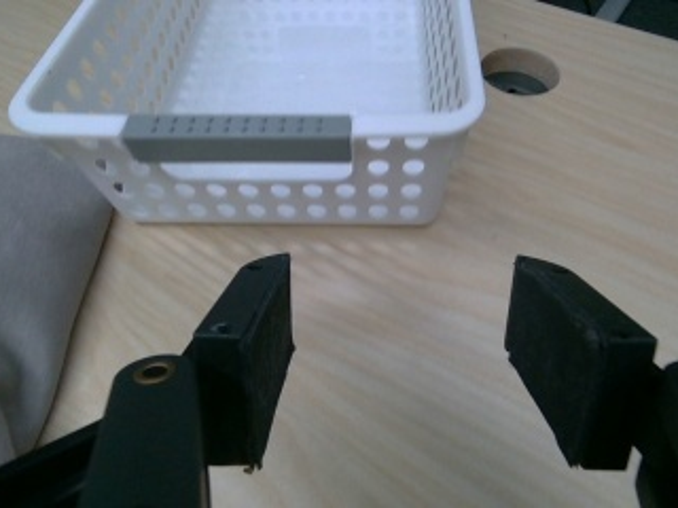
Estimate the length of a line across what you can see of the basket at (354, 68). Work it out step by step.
Real size: about 17.4 cm
Edge pixels: (9, 112), (482, 112)
Size in the image = 482 - 9 = 473 px
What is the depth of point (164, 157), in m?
0.171
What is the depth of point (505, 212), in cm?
22.7
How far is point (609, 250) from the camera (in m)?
0.213
